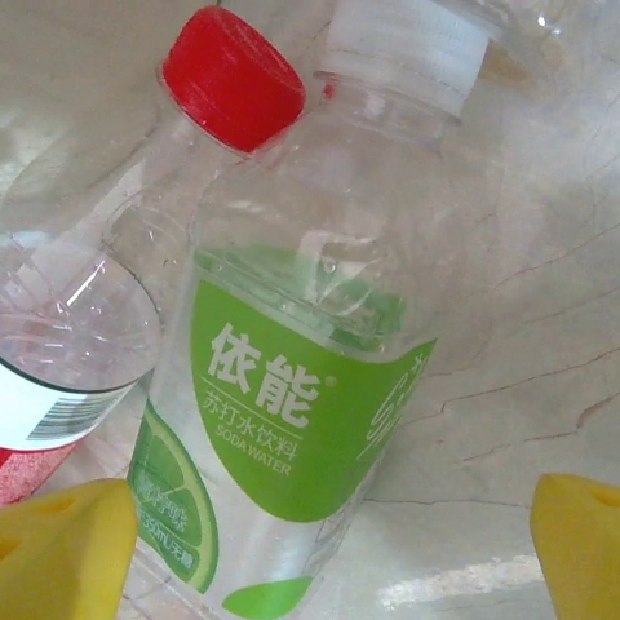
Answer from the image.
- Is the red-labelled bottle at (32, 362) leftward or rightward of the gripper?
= left
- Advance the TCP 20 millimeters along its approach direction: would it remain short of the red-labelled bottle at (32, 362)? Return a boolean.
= True
